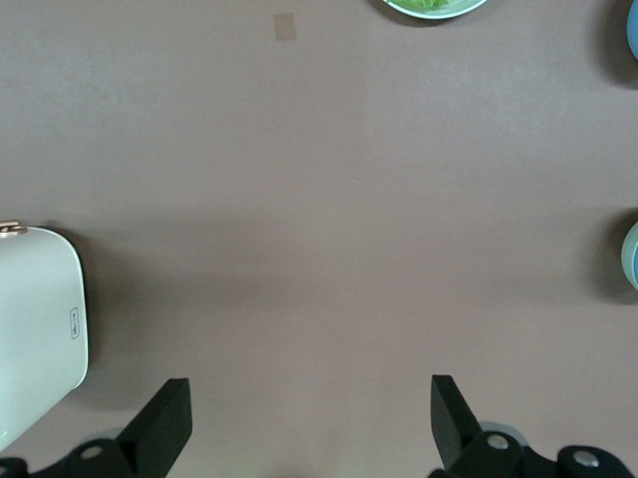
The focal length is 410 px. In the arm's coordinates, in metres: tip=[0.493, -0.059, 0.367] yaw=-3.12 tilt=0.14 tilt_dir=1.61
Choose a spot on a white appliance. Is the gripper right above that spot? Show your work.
White appliance: at (43, 307)
Going straight down, the gripper lands at: (329, 213)
Error right in the image ≈ -0.326 m
Error up in the image ≈ -0.084 m
Image right, in the arm's axes = (cos(yaw), sin(yaw)) = (cos(-3.12), sin(-3.12)) = (-1.000, -0.022)
Image up, in the arm's axes = (-sin(yaw), cos(yaw)) = (0.022, -1.000)
Move = error right · image right + error up · image up = -0.326 · (-1.000, -0.022) + (-0.084) · (0.022, -1.000) = (0.324, 0.091) m
Goal = tip + move = (0.493, -0.059) + (0.324, 0.091) = (0.817, 0.032) m
Distance to move = √(0.324² + 0.091²) = 0.337 m
Lined up (within 0.02 m)? 0.337 ≥ 0.02, so no
